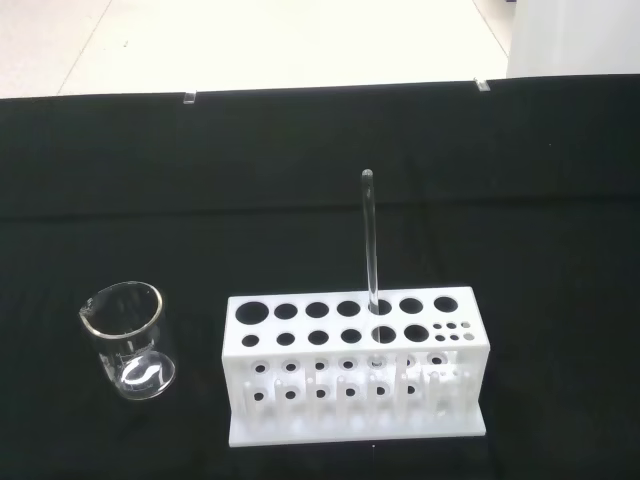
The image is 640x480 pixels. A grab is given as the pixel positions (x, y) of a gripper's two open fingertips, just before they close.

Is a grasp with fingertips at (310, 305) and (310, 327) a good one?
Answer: No

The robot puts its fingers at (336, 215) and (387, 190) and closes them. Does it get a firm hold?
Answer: Yes

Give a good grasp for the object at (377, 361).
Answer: [[353, 194], [356, 216]]

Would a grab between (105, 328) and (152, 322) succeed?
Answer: No

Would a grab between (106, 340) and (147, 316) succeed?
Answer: No

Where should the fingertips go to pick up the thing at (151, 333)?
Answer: [[78, 347], [177, 312]]

